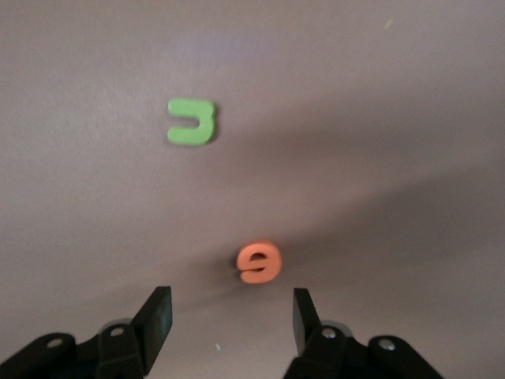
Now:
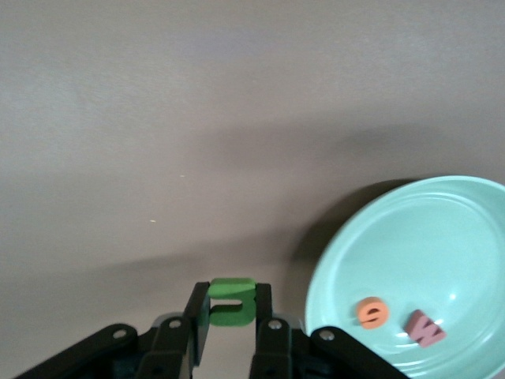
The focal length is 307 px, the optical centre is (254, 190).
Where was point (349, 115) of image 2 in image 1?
out of view
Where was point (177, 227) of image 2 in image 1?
[418, 32]
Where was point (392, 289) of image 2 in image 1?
out of view
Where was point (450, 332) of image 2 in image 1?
out of view
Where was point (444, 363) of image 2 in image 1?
out of view
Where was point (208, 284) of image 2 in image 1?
on the gripper
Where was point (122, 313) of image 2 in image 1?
[346, 177]
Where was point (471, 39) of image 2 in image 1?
out of view
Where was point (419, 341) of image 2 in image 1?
out of view
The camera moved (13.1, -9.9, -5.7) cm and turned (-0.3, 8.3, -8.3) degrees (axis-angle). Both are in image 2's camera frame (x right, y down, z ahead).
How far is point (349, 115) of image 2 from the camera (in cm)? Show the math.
Same point in image 1: out of view, so can't triangulate
Depth by eye ≈ 22.0 cm
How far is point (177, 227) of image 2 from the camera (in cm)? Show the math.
Same point in image 1: (418, 32)
Lens distortion: small
With the camera's turn undone = (418, 32) rotated by (0.3, -8.3, 8.3) degrees = (384, 61)
Disparity in x = 384 − 177 = 207 px
Pixels from centre = 384 − 254 = 130 px
Depth = (focal length × move right − pixels from centre × move ahead) / disparity = (307 × 13.1 − 130 × (-5.7)) / 207 = (4021.7 − (-741)) / 207 = 4762.7 / 207 = 23.0 cm
